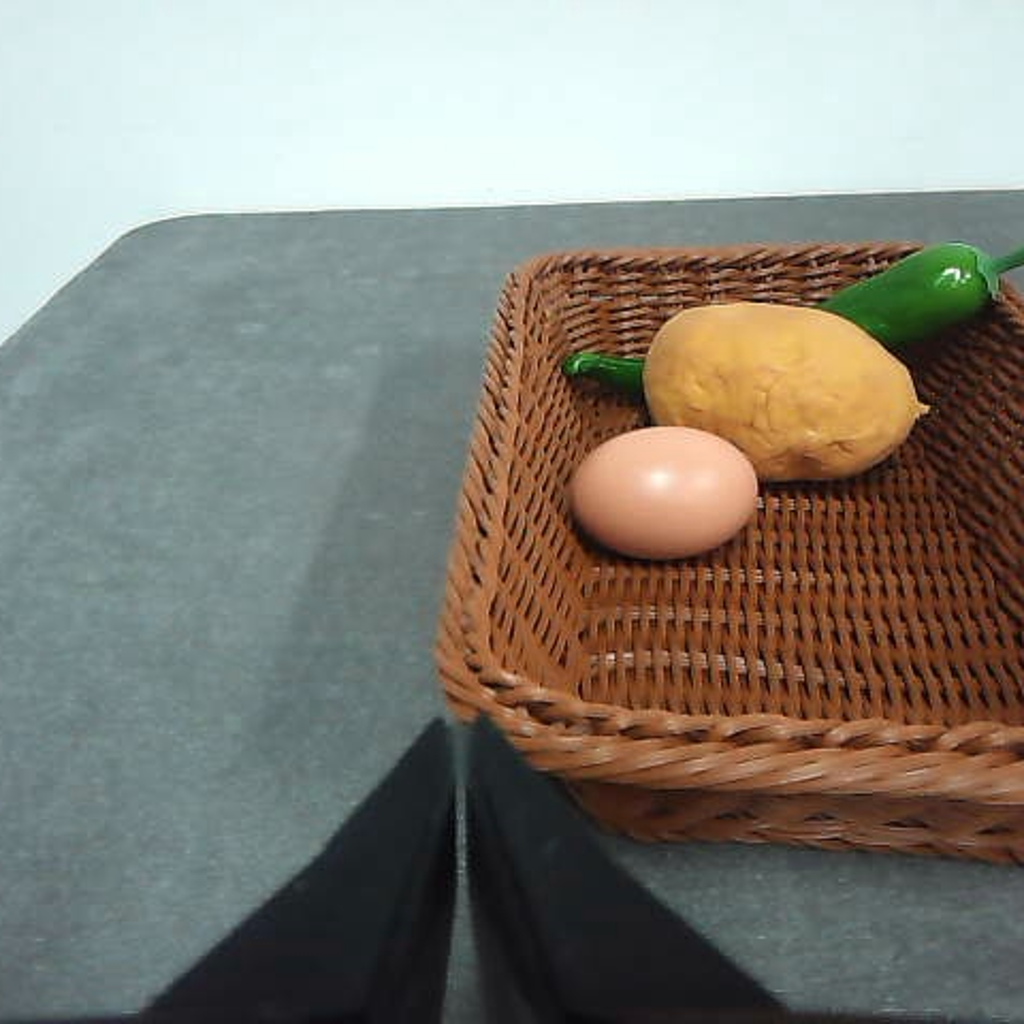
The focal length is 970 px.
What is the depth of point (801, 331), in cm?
32.7
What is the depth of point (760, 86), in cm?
65.6
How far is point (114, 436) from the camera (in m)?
0.432
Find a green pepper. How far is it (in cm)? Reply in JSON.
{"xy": [941, 286], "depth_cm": 35.7}
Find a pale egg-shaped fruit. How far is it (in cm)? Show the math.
Position in the image: (662, 491)
Endpoints: (570, 492), (756, 492)
Span in the image = 756 - 570 = 186 px
Physical span: about 5.8 cm
Distance = focal length * physical span / span in the image = 970 * 5.8 / 186 = 30.2 cm
